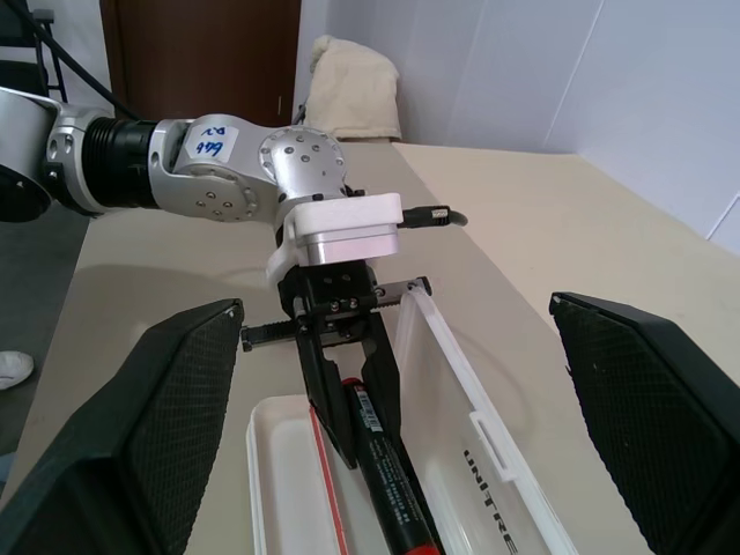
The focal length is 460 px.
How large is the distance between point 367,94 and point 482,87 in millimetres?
291

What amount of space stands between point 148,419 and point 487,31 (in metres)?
1.025

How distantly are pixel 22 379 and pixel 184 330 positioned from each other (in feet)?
4.182

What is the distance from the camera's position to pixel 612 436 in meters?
0.079

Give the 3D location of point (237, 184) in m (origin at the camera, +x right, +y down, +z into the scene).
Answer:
(-0.074, -0.055, 0.263)

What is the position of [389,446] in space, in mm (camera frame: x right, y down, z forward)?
(11, 78, 210)

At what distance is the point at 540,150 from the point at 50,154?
0.809 metres

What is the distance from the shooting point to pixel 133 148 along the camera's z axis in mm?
270

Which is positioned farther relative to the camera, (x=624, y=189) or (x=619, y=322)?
(x=624, y=189)

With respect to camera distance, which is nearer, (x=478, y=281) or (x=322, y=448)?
(x=322, y=448)

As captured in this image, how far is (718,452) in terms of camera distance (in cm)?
5.8

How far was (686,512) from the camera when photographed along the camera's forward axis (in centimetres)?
6.3

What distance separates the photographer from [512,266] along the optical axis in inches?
18.87

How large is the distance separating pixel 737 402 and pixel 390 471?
0.160 m

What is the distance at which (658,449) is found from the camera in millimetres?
68

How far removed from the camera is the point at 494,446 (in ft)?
0.597

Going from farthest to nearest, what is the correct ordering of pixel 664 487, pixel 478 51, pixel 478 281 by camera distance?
pixel 478 51
pixel 478 281
pixel 664 487

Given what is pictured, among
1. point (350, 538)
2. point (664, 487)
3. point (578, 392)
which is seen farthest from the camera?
point (350, 538)

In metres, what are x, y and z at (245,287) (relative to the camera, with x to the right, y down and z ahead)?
(-0.098, 0.007, 0.375)

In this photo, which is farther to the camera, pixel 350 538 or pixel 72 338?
pixel 72 338

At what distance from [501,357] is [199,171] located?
0.852 feet

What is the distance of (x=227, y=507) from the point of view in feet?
0.769

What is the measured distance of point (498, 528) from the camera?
0.190m
